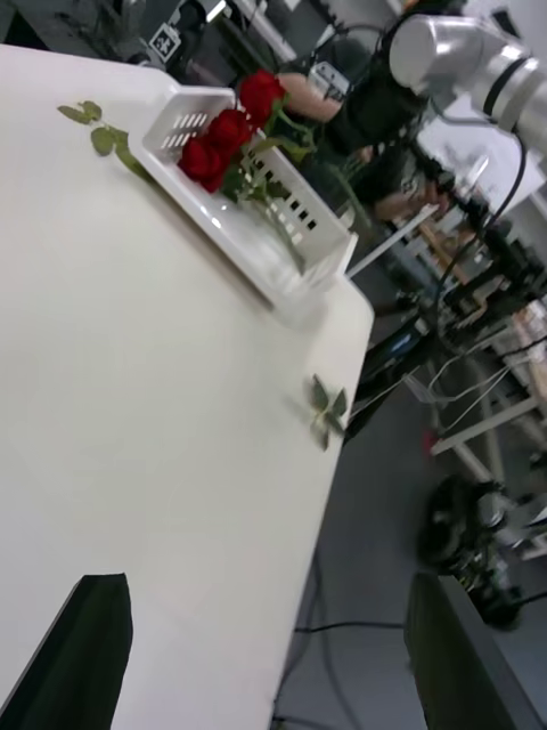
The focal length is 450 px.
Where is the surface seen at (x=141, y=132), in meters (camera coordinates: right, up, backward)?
(-0.183, 0.330, -0.630)

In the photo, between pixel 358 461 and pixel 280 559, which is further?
pixel 358 461

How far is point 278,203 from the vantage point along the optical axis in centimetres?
87.5

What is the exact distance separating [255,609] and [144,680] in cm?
12.3

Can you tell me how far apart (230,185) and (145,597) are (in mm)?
666

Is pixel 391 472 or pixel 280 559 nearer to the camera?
pixel 280 559

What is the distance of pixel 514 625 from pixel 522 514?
531 millimetres

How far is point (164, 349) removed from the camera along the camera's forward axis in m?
0.507

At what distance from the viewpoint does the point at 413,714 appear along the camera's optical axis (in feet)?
4.948

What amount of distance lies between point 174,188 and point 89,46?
6.582 feet

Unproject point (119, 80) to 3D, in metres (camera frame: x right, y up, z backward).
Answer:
(-0.270, 0.508, -0.787)

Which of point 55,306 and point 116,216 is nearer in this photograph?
point 55,306

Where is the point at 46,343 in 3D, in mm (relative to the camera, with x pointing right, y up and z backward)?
(-203, 19, -402)

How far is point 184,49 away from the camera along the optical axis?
1.691 metres

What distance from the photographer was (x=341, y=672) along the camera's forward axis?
1392 mm

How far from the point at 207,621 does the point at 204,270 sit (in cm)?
45.2

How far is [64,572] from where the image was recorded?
314 millimetres

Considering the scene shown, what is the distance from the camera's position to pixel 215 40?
3052 millimetres

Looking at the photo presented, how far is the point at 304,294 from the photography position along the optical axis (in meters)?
0.703

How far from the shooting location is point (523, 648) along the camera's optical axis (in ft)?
7.080

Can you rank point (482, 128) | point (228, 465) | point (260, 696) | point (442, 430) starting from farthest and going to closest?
point (442, 430) > point (482, 128) > point (228, 465) > point (260, 696)

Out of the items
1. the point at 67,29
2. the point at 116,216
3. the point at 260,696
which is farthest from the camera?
the point at 67,29

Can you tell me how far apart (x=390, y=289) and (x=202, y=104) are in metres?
3.406
